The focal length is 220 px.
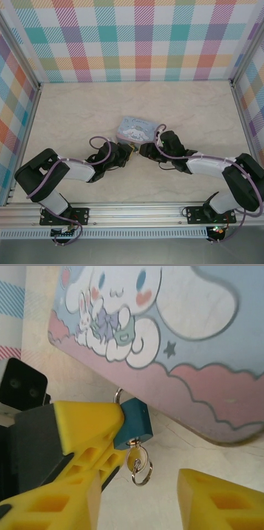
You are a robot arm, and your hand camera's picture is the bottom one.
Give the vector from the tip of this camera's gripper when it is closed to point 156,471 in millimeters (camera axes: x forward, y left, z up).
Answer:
(93, -18, -28)

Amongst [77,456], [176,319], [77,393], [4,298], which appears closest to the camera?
[176,319]

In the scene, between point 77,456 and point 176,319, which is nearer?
point 176,319

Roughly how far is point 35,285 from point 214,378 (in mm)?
562

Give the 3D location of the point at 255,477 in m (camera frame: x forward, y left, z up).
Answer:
(0.124, -0.072, -0.047)

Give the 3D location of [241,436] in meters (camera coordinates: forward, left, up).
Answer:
(0.061, -0.031, -0.011)

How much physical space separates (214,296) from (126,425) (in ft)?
0.258

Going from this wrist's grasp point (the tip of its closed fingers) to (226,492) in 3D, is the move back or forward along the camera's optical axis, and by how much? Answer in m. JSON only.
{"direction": "back", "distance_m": 0.023}

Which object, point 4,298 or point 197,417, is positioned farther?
point 4,298

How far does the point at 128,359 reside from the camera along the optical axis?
0.097 m

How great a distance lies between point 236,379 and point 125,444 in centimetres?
7.7

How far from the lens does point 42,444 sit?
117 millimetres

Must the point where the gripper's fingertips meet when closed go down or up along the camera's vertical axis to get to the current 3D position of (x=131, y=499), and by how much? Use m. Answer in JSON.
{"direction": "down", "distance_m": 0.064}

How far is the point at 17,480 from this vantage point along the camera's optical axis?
123 millimetres

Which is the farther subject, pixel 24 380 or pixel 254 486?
pixel 24 380

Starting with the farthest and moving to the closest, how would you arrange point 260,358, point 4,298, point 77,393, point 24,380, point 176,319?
point 4,298
point 77,393
point 24,380
point 176,319
point 260,358

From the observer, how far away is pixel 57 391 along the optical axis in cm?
36.5

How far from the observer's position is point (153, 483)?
0.187 m

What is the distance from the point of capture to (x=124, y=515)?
0.713ft

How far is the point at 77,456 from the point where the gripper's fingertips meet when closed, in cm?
3.7

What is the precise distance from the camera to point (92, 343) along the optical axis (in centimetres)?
12.1

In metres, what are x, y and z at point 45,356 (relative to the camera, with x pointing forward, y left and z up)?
(0.421, 0.168, 0.081)

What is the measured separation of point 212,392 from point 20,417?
0.117 meters

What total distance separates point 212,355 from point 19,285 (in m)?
0.733

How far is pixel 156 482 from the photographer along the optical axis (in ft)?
0.606

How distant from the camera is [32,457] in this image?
0.381 feet
